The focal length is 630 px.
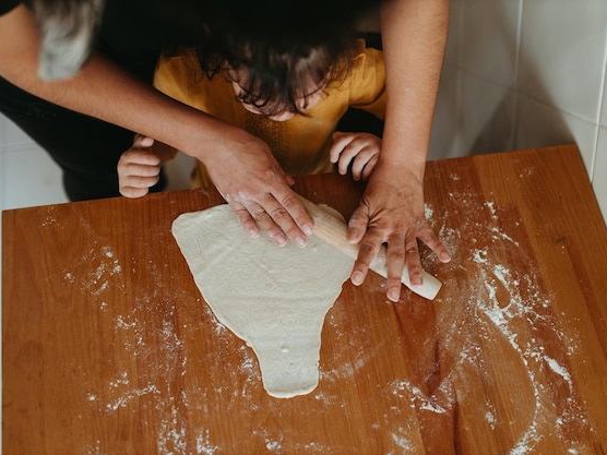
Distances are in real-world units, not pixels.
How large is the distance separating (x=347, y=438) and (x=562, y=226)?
1.43 ft

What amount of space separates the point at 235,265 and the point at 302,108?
0.24 m

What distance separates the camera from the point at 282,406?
2.56 ft

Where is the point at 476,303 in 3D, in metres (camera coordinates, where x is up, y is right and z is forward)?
(-0.10, 0.23, 0.85)

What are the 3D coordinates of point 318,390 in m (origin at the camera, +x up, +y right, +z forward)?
(-0.20, 0.02, 0.79)

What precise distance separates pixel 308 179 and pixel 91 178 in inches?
21.1

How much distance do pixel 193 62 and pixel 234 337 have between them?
1.53ft

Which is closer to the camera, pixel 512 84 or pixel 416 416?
pixel 416 416

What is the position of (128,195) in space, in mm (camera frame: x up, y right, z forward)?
(46, -256, 914)

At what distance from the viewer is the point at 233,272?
880 millimetres

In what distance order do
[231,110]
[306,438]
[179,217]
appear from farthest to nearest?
[231,110]
[179,217]
[306,438]

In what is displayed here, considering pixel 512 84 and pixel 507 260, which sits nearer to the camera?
pixel 507 260

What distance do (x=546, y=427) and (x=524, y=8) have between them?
67 centimetres

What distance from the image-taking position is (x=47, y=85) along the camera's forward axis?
2.74ft

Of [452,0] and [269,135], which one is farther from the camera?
[452,0]

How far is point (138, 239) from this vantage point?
0.89 metres

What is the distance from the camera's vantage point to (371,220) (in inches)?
35.9

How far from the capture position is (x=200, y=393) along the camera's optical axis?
785 millimetres

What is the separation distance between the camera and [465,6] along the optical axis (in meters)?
1.25

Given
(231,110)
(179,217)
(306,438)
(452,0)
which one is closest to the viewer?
(306,438)

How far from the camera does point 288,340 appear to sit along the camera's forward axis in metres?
0.83

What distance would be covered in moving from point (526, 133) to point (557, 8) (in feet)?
0.76

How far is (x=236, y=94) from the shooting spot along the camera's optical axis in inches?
38.4
